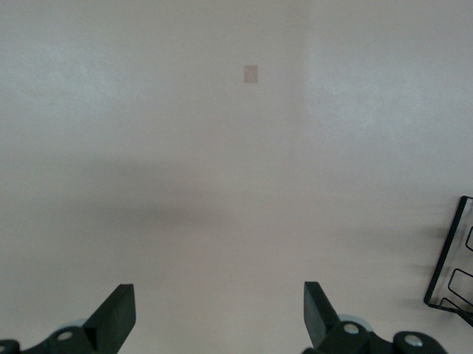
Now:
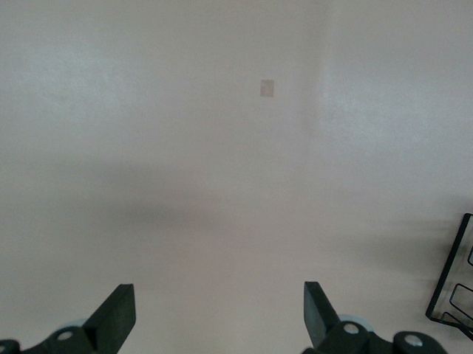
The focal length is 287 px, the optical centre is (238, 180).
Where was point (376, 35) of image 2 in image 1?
[363, 13]
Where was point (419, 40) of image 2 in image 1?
[408, 16]
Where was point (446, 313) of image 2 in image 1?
[444, 299]
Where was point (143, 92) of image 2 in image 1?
[123, 84]
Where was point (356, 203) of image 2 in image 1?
[348, 190]
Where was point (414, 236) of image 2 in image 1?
[410, 221]
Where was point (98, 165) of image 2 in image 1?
[82, 161]
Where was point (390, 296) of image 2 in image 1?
[387, 284]
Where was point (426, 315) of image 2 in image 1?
[424, 301]
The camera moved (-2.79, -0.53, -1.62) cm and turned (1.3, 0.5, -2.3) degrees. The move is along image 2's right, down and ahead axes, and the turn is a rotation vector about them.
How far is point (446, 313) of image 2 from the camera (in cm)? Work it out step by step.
Same point in image 1: (444, 299)
Lens distortion: small
Without the rotation = (444, 299) rotated by (-1.3, -0.5, 2.3) degrees = (437, 314)
Shift in x = 437 − 446 = -9 px, too small to triangulate
Estimated depth ≈ 57.4 cm
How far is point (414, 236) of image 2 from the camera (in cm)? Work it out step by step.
Same point in image 1: (410, 221)
Lens distortion: small
Without the rotation = (410, 221) rotated by (-1.3, -0.5, 2.3) degrees = (405, 234)
Shift in x = 405 − 414 = -9 px, too small to triangulate
Estimated depth ≈ 55.3 cm
